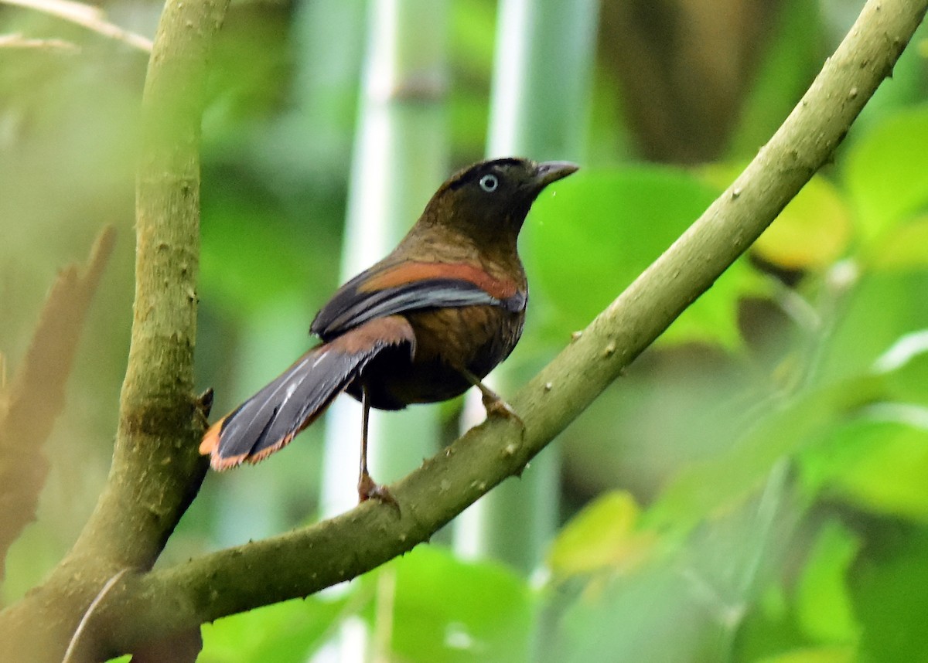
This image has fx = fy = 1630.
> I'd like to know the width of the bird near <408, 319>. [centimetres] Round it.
9 cm
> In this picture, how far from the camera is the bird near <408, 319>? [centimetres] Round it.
68 cm
